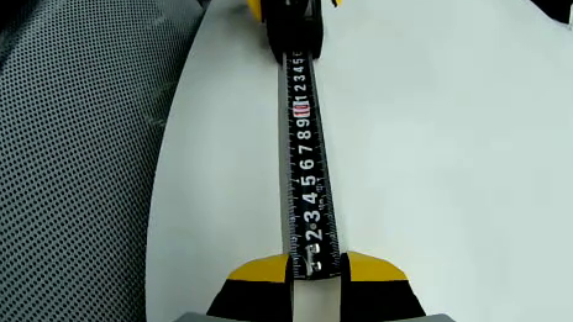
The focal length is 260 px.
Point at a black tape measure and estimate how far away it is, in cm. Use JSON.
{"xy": [310, 207], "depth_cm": 12.9}
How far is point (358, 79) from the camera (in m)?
0.195
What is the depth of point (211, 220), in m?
0.133
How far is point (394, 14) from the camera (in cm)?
25.4
